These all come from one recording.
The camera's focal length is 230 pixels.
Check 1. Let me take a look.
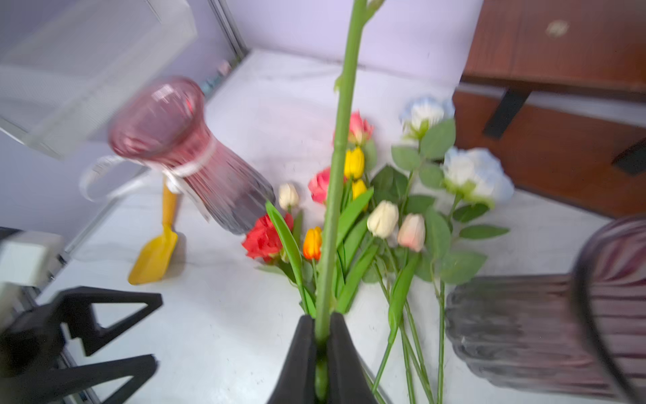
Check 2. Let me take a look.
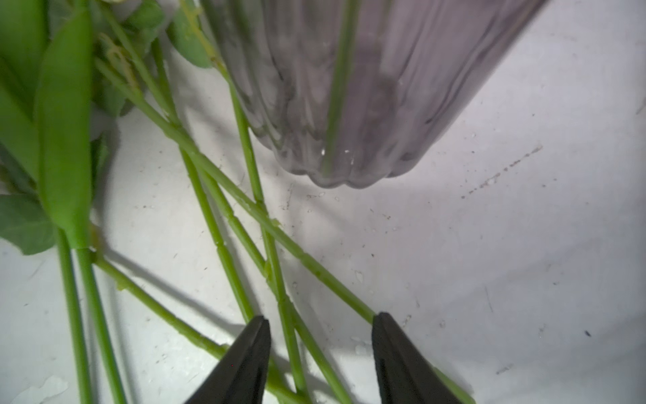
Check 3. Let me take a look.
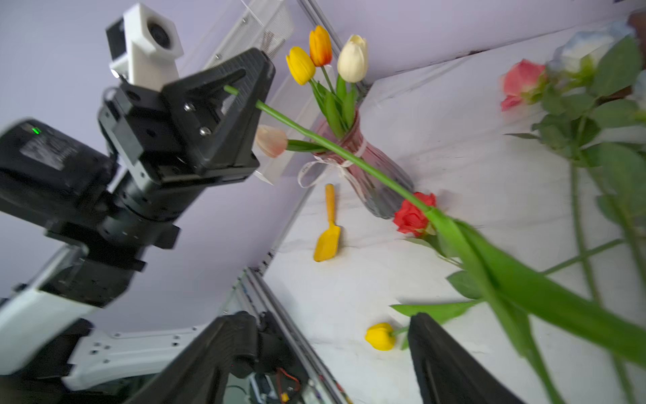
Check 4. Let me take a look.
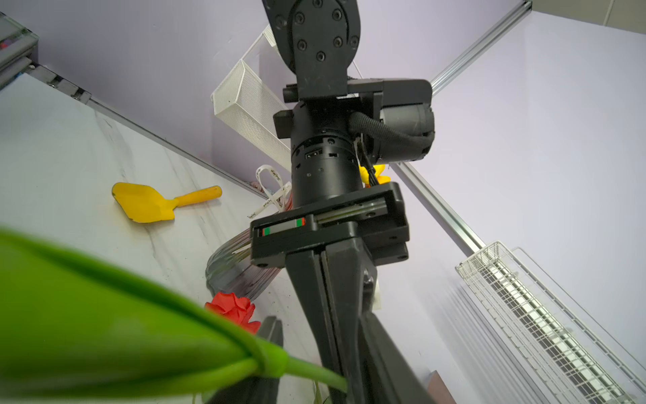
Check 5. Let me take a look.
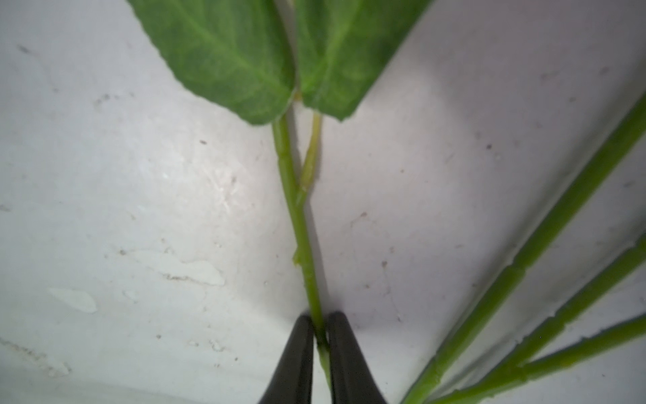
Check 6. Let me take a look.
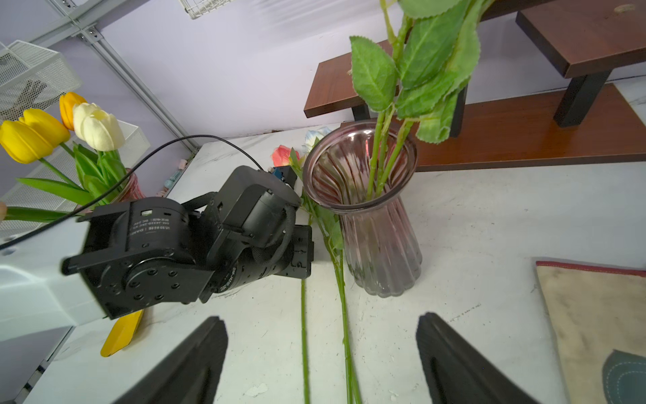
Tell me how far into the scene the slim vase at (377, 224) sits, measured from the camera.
about 20.7 centimetres
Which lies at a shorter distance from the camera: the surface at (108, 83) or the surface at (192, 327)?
the surface at (192, 327)
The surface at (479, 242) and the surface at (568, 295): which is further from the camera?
the surface at (479, 242)
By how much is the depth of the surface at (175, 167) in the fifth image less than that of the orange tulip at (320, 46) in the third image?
24.5 centimetres
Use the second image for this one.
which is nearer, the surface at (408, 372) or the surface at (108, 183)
the surface at (408, 372)
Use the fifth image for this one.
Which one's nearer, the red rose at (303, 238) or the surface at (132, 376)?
the red rose at (303, 238)
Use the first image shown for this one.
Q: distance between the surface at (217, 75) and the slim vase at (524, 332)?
about 78.7 centimetres
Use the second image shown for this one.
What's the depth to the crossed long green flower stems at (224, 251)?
about 12.8 centimetres
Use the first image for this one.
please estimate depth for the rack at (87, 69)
about 42.0 centimetres
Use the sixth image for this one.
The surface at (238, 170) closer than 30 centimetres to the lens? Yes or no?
yes
